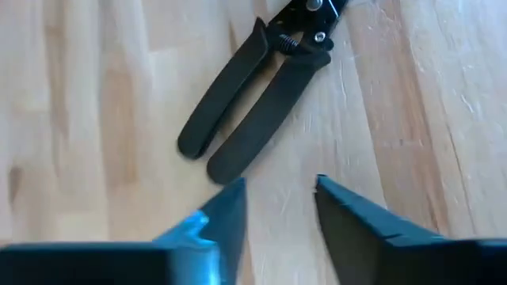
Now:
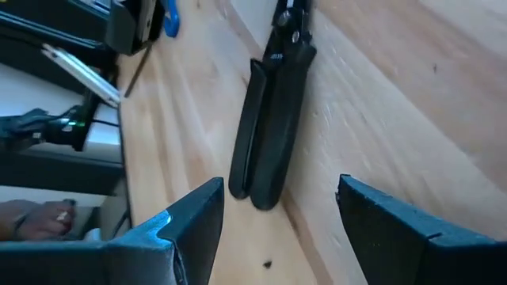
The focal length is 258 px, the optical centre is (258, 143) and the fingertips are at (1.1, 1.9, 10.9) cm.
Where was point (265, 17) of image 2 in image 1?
out of view
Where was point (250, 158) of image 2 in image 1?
[216, 124]
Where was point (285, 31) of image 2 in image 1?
[309, 17]
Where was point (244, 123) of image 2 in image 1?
[221, 88]
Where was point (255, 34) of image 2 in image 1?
out of view
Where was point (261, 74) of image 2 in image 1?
[264, 45]
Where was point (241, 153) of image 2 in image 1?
[207, 117]
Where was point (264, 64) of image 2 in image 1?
[268, 34]
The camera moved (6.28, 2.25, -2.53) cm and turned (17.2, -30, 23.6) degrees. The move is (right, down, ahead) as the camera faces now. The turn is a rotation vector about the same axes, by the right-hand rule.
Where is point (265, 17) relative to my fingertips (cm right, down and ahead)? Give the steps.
Same point in image 1: out of view, so can't triangulate
Depth ≈ 18.6 cm
Right of the camera = (x − centre x) × depth ÷ focal length = (265 − 258) × 18.6 ÷ 258 = 0.5 cm
Down from the camera = (y − centre y) × depth ÷ focal length = (17 − 143) × 18.6 ÷ 258 = -9.1 cm
From the fingertips = (right, down, depth) − fingertips = (0.5, -9.1, 18.6) − (1.1, 1.9, 10.9) = (-0.6, -11.0, 7.7) cm
Between the fingers? no
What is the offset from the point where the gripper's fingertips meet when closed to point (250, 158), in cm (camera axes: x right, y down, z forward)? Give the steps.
Same point in image 1: (216, 124)
Lens distortion: small
With the camera's turn undone = (216, 124) rotated by (-17.2, 30, -23.6) degrees = (366, 193)
Disparity in x = 366 − 250 = 116 px
Pixels from centre = 366 − 258 = 108 px
Depth = (focal length × move right − pixels from centre × move ahead) ÷ disparity = (258 × 6.28 − 108 × (-2.53)) ÷ 116 = (1620.24 − (-273.24)) ÷ 116 = 1893.48 ÷ 116 = 16.3 cm
Right of the camera = (x − centre x) × depth ÷ focal length = (250 − 258) × 16.3 ÷ 258 = -0.5 cm
Down from the camera = (y − centre y) × depth ÷ focal length = (158 − 143) × 16.3 ÷ 258 = 0.9 cm
From the fingertips = (right, down, depth) − fingertips = (-0.5, 0.9, 16.3) − (1.1, 1.9, 10.9) = (-1.6, -1.0, 5.4) cm
Between the fingers? no
